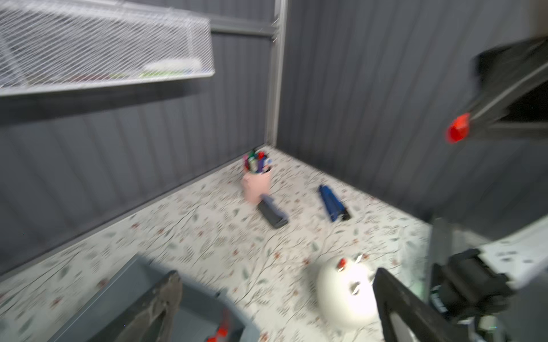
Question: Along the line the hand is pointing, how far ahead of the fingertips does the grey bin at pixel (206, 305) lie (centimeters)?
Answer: 13.7 cm

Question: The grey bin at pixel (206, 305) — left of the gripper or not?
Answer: yes

